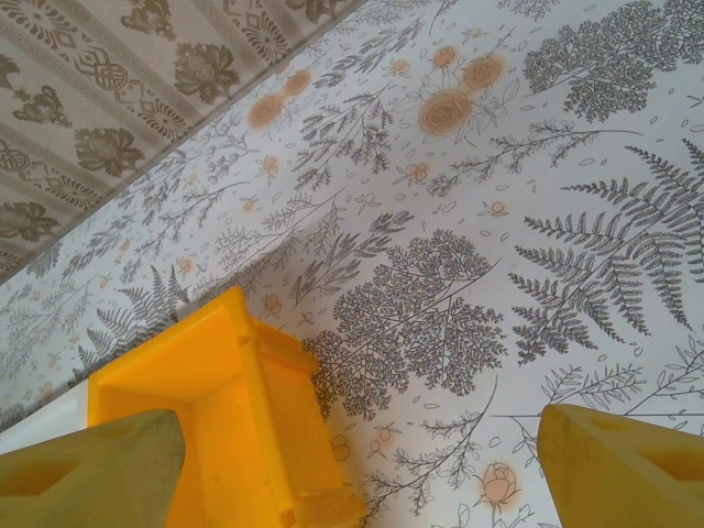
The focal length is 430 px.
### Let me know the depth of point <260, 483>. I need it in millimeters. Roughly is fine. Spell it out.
two hundred seventy-one millimetres

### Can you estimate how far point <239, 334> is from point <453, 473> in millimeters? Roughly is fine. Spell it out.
one hundred thirty-nine millimetres

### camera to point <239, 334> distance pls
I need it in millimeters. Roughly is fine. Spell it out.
two hundred twenty-eight millimetres

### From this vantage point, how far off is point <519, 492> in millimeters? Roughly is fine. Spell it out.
two hundred seventeen millimetres

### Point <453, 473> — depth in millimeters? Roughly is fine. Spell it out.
two hundred thirty-three millimetres

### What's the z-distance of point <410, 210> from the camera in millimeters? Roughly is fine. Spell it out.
three hundred five millimetres

